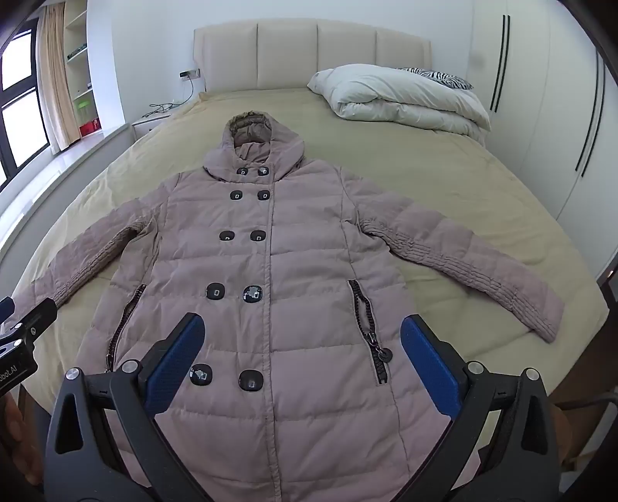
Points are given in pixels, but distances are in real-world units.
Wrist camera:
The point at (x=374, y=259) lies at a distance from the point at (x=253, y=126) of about 515mm.
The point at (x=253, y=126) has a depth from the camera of 590mm.
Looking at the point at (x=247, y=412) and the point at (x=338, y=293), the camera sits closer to the point at (x=247, y=412).
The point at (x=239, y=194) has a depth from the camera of 391mm.
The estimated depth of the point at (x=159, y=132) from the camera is 790mm.
